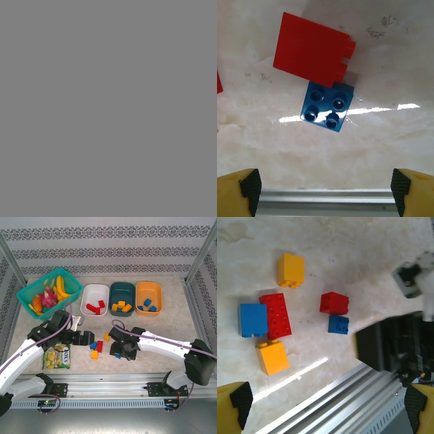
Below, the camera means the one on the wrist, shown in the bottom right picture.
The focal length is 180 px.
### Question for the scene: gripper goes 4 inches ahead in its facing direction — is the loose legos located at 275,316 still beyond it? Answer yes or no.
yes

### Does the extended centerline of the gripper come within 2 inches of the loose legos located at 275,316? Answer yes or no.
no

